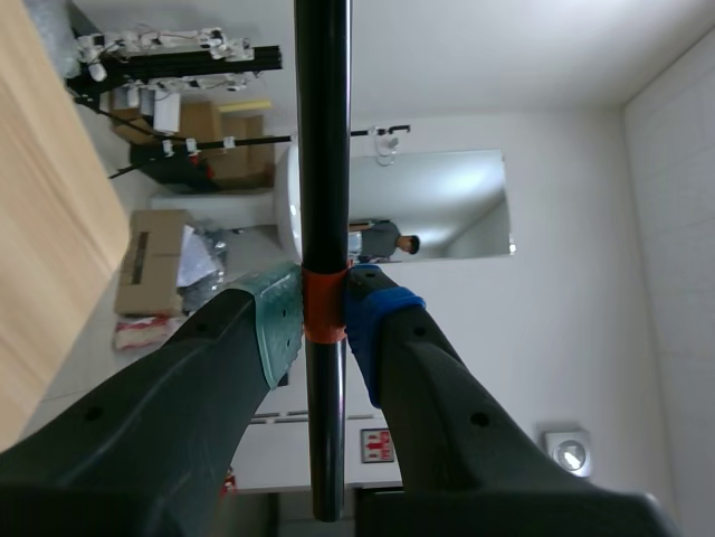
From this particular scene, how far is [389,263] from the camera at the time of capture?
8.311ft

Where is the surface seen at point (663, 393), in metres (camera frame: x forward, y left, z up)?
(2.340, -1.619, -0.689)

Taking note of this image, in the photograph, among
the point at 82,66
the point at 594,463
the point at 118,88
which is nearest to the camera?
the point at 82,66

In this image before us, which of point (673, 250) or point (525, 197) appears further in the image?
point (525, 197)

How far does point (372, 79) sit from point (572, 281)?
1564 millimetres

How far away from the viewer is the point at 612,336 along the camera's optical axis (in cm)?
244.7

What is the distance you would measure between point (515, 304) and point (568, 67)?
4.124 feet

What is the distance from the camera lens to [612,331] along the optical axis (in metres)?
2.449

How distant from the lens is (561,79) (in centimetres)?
220.3

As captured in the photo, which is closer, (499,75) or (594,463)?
(499,75)

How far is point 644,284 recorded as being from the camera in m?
2.464

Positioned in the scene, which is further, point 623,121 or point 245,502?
point 245,502

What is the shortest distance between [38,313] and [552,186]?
2609mm

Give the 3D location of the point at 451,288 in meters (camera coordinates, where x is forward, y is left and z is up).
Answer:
(2.528, -0.503, -0.127)

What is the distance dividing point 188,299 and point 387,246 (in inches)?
44.91

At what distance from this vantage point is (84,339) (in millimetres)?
1619

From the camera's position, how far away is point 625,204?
2.511 m

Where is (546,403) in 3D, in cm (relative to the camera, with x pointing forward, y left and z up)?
(244.4, -102.6, -77.1)

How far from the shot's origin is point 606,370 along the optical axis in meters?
2.437

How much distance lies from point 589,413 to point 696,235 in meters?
1.092

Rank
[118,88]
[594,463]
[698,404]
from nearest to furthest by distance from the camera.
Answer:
[118,88] < [698,404] < [594,463]

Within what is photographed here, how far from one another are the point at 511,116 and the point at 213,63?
1.709 m

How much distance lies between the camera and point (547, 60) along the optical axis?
80.12 inches
